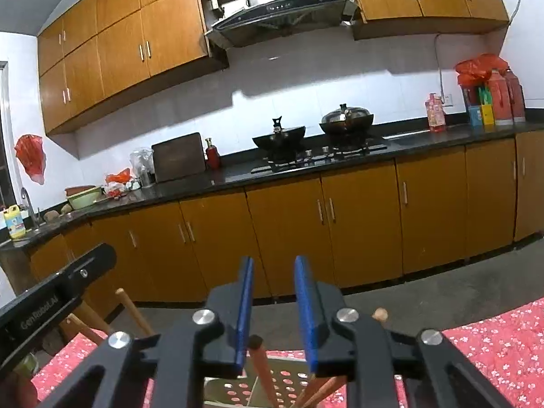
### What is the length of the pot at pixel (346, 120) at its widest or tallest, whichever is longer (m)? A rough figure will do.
0.3 metres

